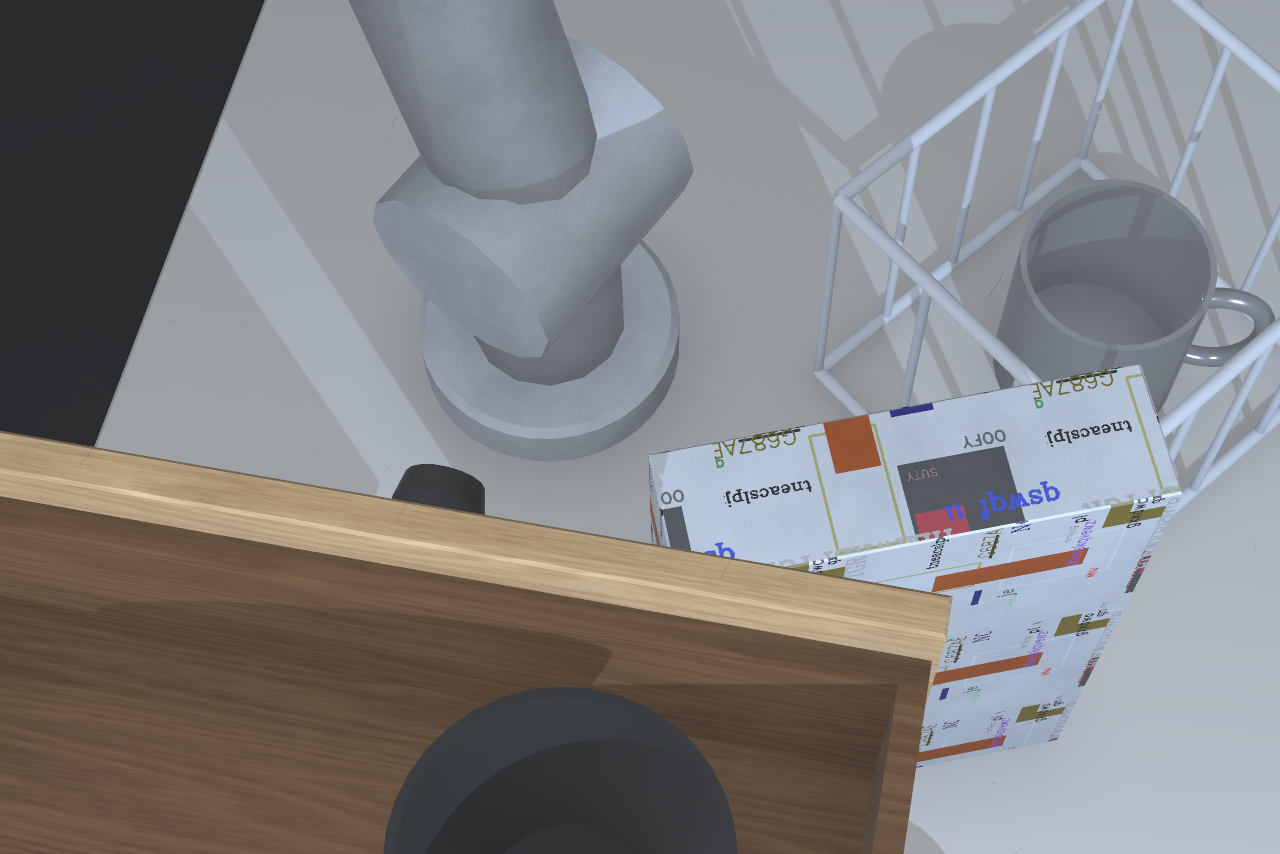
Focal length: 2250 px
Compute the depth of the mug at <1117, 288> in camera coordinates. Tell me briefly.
The mug at <1117, 288> is at a depth of 45.3 inches.

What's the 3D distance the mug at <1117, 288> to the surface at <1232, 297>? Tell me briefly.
Measured in 3D, the distance from the mug at <1117, 288> to the surface at <1232, 297> is 4.0 inches.

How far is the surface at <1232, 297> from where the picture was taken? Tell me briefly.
In camera coordinates, the surface at <1232, 297> has a depth of 41.5 inches.

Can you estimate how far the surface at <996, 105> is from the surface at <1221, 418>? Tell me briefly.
The surface at <1221, 418> and the surface at <996, 105> are 8.3 inches apart.

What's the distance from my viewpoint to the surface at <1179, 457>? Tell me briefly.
The range from the camera to the surface at <1179, 457> is 44.0 inches.

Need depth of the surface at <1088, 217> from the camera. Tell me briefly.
The surface at <1088, 217> appears at a camera distance of 43.0 inches.

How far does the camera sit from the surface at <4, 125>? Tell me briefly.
The range from the camera to the surface at <4, 125> is 90.0 inches.

